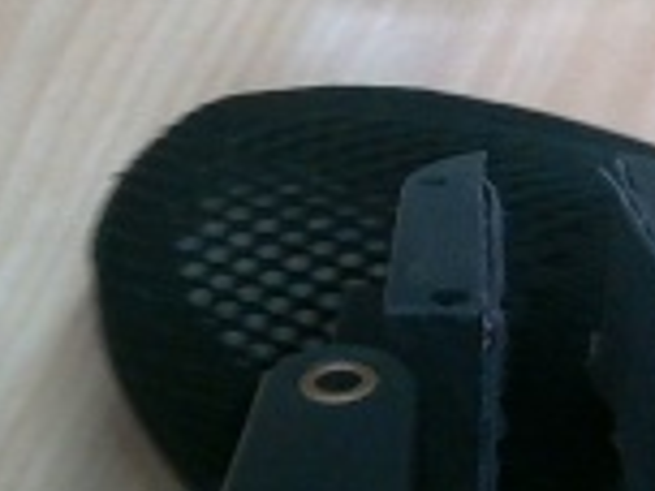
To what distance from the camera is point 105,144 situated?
215 mm

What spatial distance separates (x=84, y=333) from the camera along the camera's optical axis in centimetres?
20.0

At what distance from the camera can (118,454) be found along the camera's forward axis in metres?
0.191

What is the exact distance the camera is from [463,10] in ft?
0.715

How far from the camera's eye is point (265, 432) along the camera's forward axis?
69 millimetres

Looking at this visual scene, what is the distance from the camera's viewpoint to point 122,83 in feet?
0.721

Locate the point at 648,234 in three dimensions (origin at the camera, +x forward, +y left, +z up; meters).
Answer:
(0.088, -0.031, 0.001)

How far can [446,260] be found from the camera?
8.6 cm

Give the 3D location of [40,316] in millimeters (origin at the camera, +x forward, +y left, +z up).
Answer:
(203, 58, -14)

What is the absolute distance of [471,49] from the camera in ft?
0.702

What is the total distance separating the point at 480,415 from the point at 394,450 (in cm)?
1.7

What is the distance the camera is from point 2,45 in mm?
226

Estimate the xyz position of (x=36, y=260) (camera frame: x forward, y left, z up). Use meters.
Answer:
(0.207, 0.060, -0.003)
